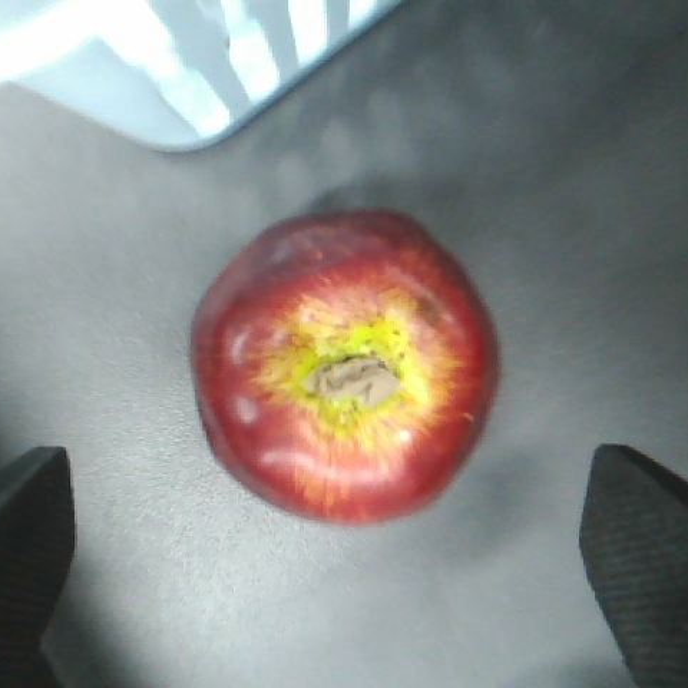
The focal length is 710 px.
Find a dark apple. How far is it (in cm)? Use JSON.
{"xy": [346, 343], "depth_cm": 13.0}
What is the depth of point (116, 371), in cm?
21.6
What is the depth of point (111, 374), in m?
0.216
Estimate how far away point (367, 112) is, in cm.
21.3
